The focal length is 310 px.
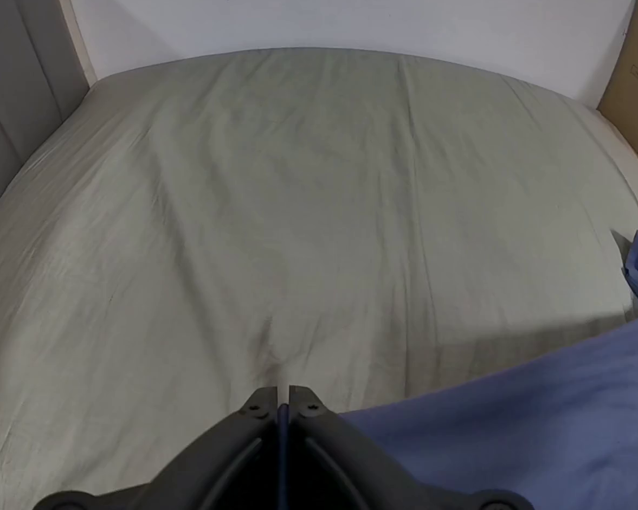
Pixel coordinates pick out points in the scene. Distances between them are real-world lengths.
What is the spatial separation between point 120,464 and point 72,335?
0.12 metres

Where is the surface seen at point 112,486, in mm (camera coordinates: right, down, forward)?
(-132, 155, 133)

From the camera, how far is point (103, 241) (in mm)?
251

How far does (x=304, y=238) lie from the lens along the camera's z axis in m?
0.27

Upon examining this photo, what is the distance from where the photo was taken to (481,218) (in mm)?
295

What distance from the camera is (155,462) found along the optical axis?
0.492 ft

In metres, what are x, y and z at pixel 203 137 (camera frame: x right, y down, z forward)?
(-0.143, -0.150, 0.353)

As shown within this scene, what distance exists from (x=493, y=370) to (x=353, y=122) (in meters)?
0.33

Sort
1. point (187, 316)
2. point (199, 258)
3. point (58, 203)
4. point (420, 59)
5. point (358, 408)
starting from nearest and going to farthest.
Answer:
point (358, 408), point (187, 316), point (199, 258), point (58, 203), point (420, 59)

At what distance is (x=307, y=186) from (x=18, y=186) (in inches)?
17.41

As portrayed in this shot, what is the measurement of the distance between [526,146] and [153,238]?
1.731ft

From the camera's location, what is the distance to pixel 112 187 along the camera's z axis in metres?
0.30

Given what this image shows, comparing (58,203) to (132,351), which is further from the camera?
(58,203)

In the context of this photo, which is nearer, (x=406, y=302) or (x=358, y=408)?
(x=358, y=408)

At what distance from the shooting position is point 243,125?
1.219 ft

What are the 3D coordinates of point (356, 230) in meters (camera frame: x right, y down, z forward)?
(0.034, -0.022, 0.273)

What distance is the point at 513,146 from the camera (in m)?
0.40

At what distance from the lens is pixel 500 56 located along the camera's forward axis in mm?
608

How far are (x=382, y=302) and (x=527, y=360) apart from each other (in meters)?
0.13

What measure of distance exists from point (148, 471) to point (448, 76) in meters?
0.75

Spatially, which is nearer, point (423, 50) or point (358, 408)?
point (358, 408)

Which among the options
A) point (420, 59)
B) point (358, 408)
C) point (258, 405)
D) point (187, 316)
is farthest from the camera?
point (420, 59)

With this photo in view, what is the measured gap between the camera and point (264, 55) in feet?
1.81
